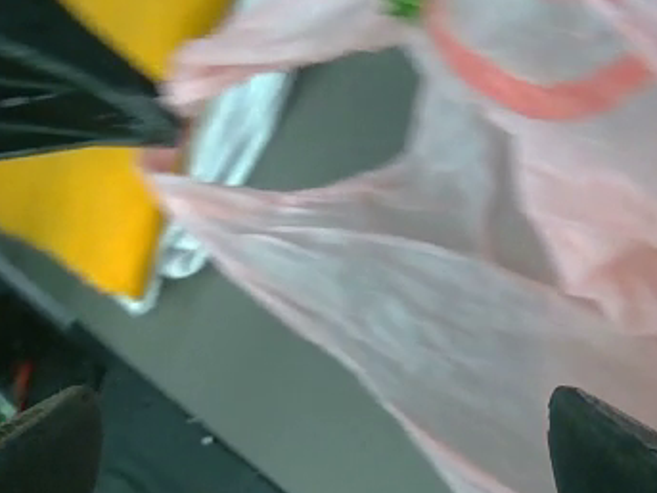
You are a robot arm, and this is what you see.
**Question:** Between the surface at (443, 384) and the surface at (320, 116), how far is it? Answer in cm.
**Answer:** Approximately 22.9 cm.

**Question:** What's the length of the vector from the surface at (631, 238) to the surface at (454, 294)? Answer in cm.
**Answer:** The distance is about 5.6 cm.

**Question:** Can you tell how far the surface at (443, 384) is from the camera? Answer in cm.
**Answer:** 23.8 cm or so.

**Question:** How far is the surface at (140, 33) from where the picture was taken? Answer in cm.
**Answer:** The camera is 43.8 cm from the surface at (140, 33).

